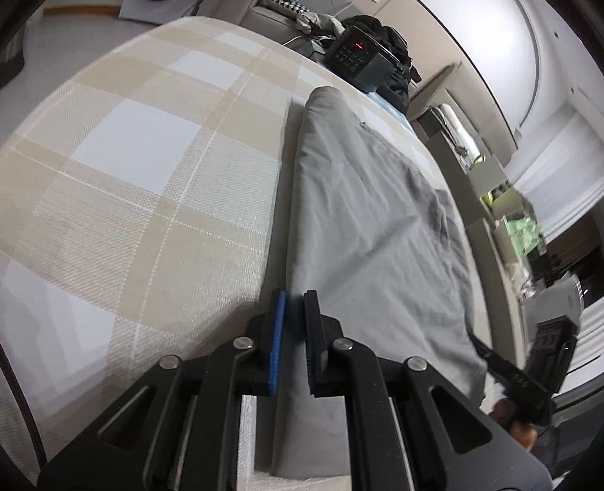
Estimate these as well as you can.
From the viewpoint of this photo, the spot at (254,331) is 91 millimetres away.
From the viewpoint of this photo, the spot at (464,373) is 215 millimetres away.
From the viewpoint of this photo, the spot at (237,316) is 129 millimetres away.
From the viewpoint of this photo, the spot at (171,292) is 112 millimetres away.
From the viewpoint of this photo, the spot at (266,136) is 210 millimetres away.
